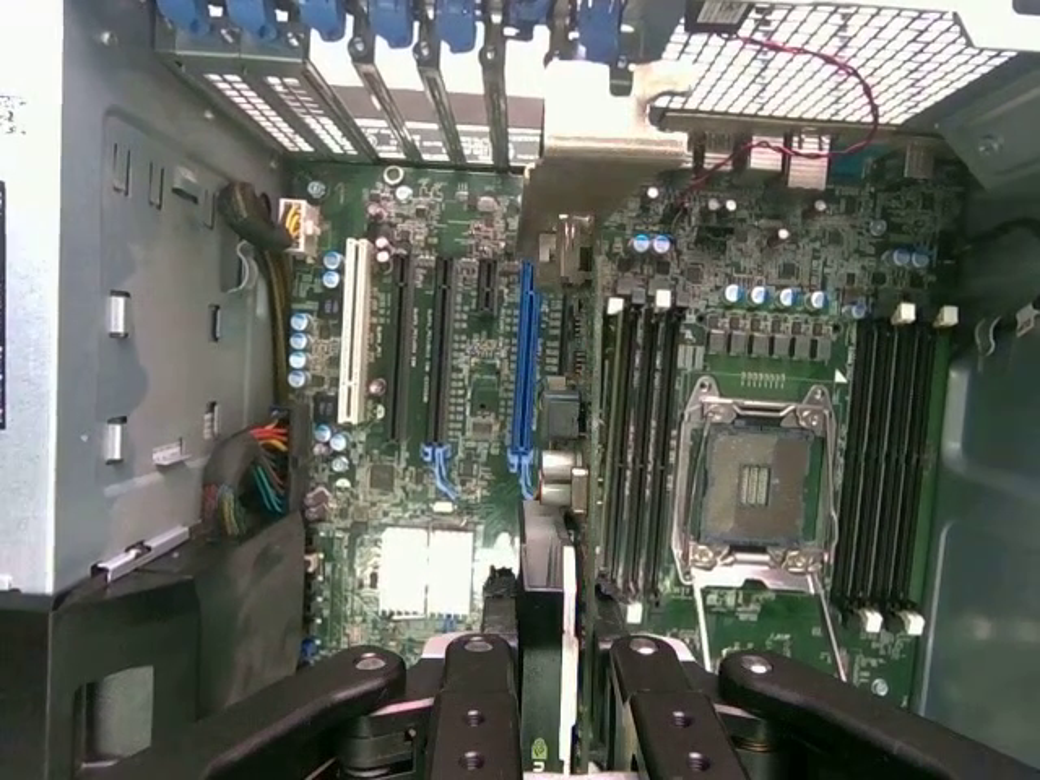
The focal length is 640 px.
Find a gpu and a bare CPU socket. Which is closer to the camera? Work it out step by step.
Gpu: pixel (553, 559), depth ≈ 13.6 cm
Bare CPU socket: pixel (756, 480), depth ≈ 31.2 cm
Comparison: 13.6 < 31.2
Answer: gpu
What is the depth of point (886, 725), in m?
0.08
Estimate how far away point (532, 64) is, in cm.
19.9
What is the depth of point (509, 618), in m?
0.13
